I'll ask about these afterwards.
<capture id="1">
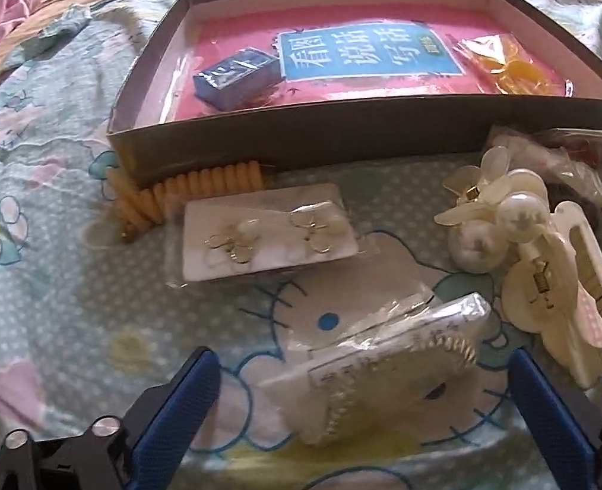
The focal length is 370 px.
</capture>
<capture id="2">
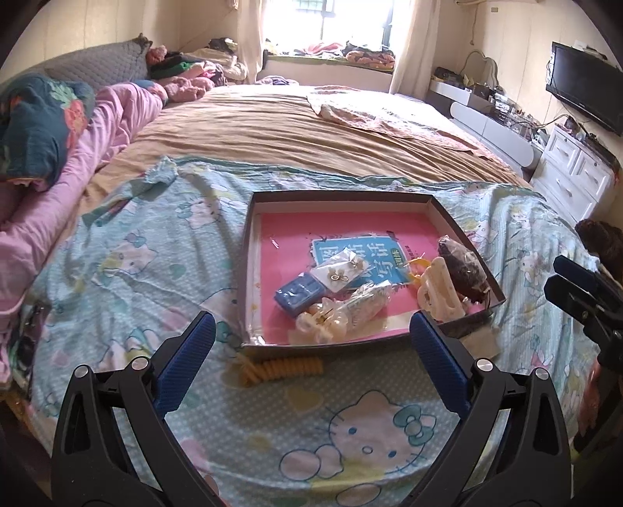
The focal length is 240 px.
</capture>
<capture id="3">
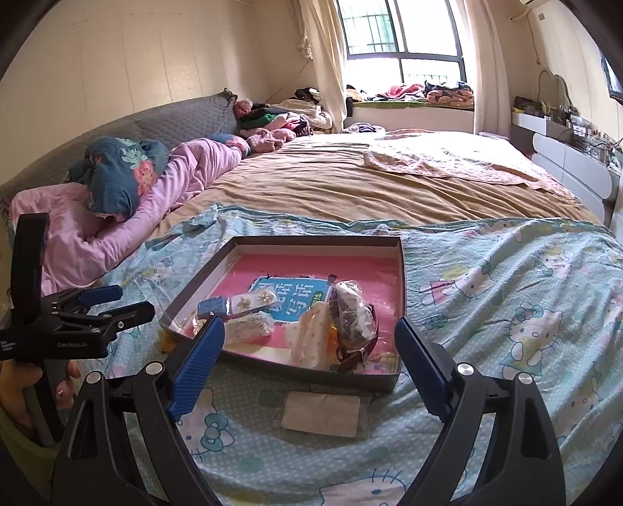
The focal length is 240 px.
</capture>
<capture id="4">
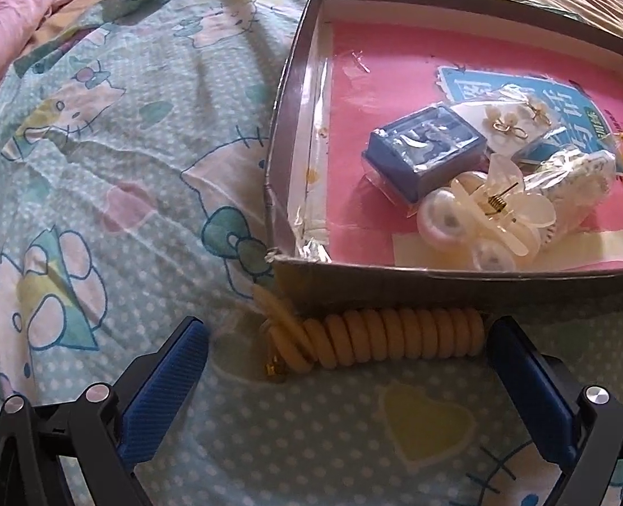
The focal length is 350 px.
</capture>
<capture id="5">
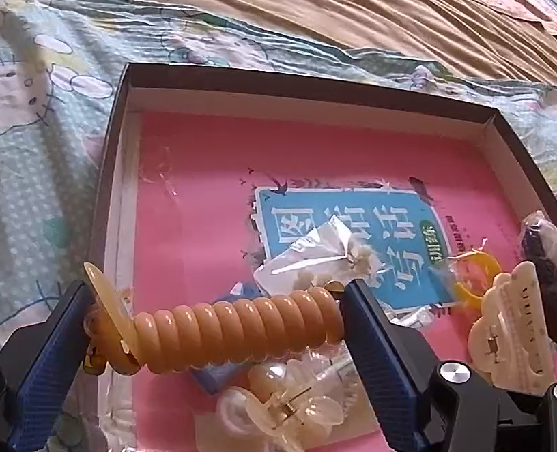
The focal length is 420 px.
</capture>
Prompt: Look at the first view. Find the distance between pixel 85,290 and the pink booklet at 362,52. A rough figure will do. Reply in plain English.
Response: 22 centimeters or so.

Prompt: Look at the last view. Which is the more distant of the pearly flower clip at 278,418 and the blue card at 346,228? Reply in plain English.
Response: the blue card

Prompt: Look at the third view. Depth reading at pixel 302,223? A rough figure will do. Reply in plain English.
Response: It's 52 centimeters away.

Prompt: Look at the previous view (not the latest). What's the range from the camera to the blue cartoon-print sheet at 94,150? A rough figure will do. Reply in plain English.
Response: 18 centimeters, roughly.

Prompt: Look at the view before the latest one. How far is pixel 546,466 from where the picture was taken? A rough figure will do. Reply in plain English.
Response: Depth: 8 centimeters.

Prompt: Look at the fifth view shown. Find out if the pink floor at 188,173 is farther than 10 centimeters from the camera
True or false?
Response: True

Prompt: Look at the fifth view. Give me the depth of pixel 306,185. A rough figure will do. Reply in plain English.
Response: 26 centimeters or so.

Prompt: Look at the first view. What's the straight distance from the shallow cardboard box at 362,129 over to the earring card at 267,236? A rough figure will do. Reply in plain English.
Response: Roughly 6 centimeters in a straight line.

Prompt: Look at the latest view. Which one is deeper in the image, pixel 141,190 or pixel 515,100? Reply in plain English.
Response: Pixel 515,100 is the farther one.

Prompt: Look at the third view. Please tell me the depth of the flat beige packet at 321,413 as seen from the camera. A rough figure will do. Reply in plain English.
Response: Maybe 18 centimeters.

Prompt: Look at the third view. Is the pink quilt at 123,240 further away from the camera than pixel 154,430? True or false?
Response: True

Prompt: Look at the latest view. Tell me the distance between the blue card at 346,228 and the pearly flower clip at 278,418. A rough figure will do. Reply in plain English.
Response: approx 13 centimeters

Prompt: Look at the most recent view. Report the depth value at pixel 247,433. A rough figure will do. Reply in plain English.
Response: 15 centimeters.

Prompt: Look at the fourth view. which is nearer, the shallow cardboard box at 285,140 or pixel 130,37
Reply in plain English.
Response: It's the shallow cardboard box at 285,140.

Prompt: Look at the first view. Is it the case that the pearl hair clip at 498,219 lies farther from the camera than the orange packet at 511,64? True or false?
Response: False

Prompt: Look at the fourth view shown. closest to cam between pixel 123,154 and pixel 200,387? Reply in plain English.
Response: Pixel 200,387, by the look of it.

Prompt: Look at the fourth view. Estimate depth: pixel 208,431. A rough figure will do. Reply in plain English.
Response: I'd estimate 10 centimeters.

